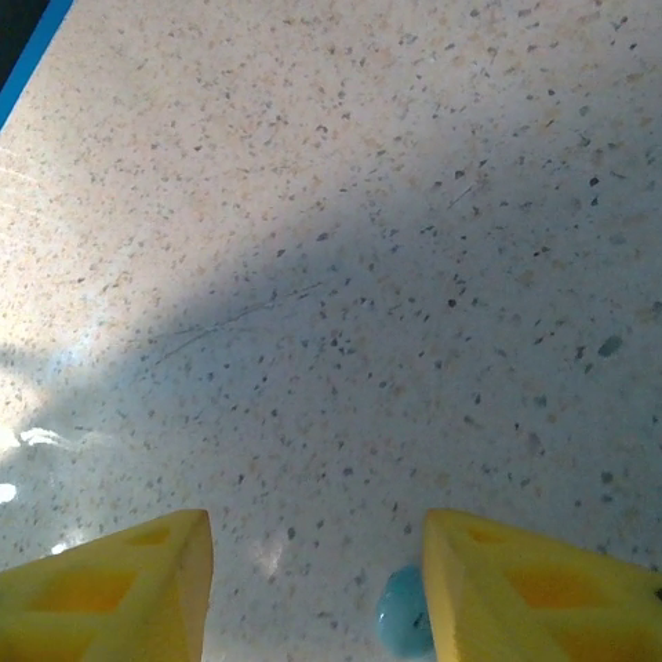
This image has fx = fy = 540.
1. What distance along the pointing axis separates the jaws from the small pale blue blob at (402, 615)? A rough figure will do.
around 1 in
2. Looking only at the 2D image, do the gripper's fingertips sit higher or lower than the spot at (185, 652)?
higher
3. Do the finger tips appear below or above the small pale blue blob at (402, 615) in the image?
above
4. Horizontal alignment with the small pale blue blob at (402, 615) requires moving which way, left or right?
right
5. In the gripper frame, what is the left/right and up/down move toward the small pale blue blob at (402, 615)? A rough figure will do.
1 in to the right and 2 in down
